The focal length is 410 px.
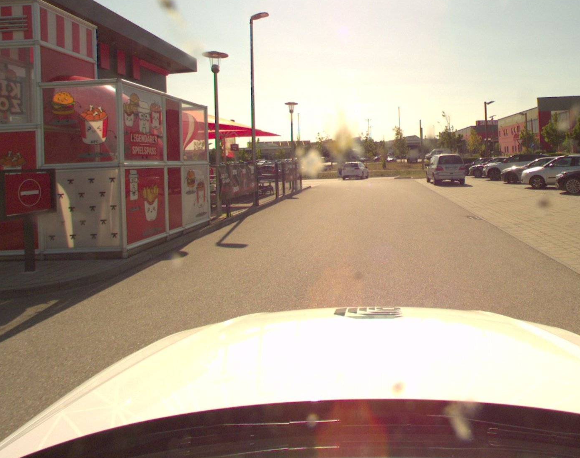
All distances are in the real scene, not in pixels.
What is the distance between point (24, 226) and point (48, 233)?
390 mm

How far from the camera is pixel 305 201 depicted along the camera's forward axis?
14.3 m

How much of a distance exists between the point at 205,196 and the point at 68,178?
291 cm

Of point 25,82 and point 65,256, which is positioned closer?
point 65,256

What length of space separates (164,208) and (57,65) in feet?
8.85

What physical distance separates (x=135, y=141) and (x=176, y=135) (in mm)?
872

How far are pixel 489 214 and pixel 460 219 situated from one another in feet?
4.65

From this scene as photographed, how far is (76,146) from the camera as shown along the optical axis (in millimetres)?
7199

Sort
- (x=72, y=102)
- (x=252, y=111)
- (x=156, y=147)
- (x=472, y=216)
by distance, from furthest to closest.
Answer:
1. (x=252, y=111)
2. (x=472, y=216)
3. (x=156, y=147)
4. (x=72, y=102)

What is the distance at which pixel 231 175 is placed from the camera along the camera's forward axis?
10400mm

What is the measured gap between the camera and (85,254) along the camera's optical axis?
6.72m

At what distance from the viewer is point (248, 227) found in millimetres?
9223

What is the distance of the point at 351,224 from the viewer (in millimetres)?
9278

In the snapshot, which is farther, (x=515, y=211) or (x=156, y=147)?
(x=515, y=211)

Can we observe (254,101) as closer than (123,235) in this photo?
No

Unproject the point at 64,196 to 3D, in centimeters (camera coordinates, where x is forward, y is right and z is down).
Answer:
(656, -318, -53)

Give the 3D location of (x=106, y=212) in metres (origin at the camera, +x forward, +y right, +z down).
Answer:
(6.49, -2.57, -0.29)

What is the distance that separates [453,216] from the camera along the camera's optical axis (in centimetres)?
997

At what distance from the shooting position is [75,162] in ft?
23.6

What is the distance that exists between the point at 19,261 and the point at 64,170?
140 centimetres

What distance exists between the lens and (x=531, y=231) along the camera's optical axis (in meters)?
7.71

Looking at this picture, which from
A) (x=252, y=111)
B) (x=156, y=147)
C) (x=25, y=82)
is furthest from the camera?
(x=252, y=111)

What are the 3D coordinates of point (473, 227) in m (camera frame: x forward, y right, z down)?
(8.31, 3.95, 0.01)
